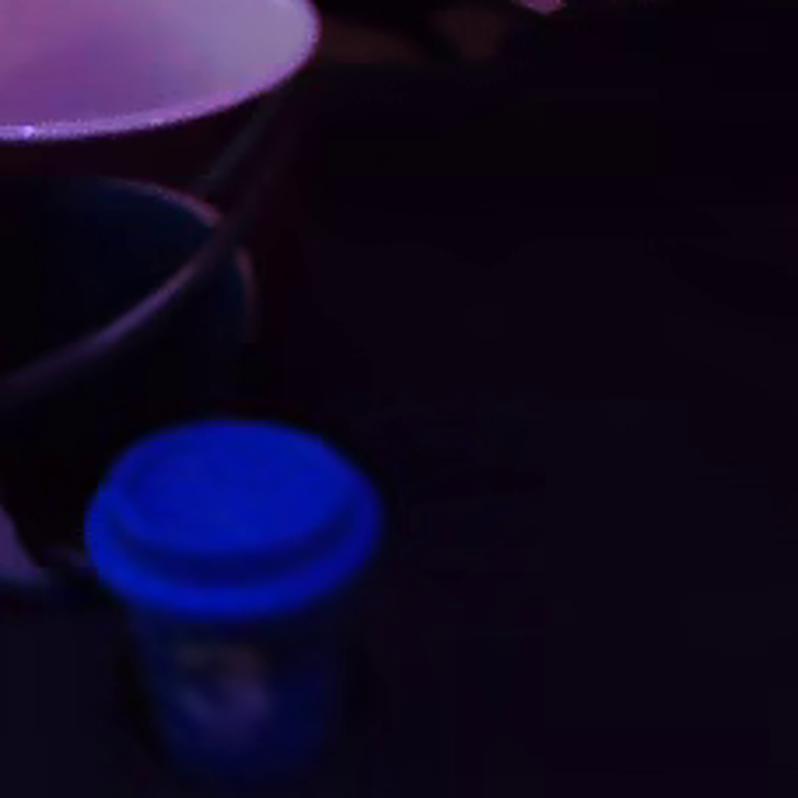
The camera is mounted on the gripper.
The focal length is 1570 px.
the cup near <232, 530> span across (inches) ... 1.1
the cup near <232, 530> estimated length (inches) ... 1.9
